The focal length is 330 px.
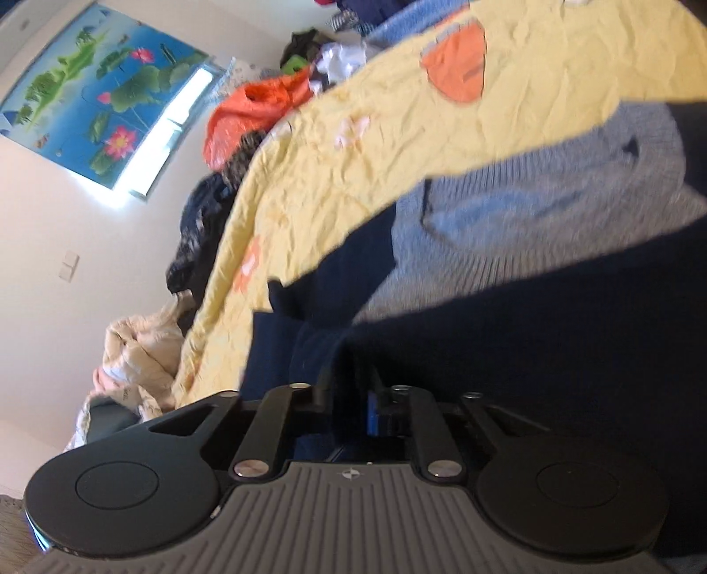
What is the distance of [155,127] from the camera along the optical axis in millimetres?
1683

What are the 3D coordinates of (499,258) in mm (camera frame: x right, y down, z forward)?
(83, -21, 168)

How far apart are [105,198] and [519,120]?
2.181m

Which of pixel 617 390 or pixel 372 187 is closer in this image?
pixel 617 390

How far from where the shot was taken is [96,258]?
5.129 feet

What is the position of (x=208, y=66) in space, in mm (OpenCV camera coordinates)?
(-1021, -1672, 1810)

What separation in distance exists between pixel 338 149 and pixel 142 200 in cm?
188.4

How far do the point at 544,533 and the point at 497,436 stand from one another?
3.1 centimetres

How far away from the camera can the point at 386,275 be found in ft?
0.764

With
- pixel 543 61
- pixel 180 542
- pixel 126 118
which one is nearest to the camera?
pixel 180 542

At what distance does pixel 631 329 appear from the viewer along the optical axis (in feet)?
0.302

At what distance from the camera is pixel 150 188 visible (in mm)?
1727

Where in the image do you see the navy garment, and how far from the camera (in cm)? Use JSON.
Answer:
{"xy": [530, 336], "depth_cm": 12.8}

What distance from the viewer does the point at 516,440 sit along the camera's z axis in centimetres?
6.2

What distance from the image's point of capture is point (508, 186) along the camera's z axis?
0.177m

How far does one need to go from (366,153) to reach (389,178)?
0.216 feet

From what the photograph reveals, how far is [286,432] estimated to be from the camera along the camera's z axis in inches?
2.85

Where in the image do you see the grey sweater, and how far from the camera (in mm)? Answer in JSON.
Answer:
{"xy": [508, 220], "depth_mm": 170}

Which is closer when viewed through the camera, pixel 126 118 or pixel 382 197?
pixel 382 197
